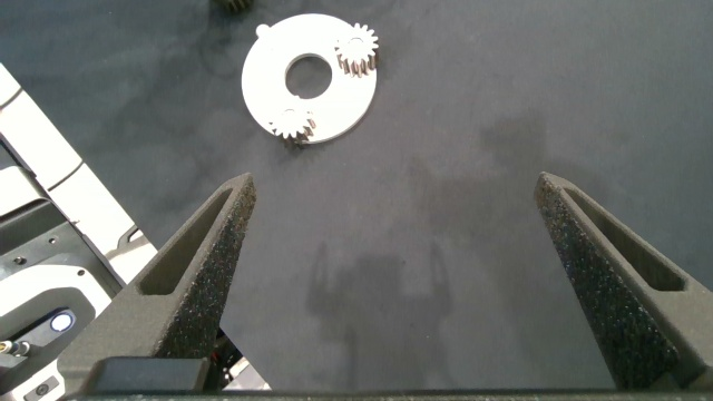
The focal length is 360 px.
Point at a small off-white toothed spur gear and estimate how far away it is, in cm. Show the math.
Pixel: (358, 46)
Edge pixels: (353, 75), (359, 23)
Size in the image = sqrt((359 - 353)**2 + (75 - 23)**2) = 52 px
Real size ~ 4.9 cm
Depth = focal length * real size / size in the image = 360 * 4.9 / 52 = 33.9 cm
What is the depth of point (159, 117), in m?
0.378
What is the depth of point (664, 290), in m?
0.081
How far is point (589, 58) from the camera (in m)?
0.355
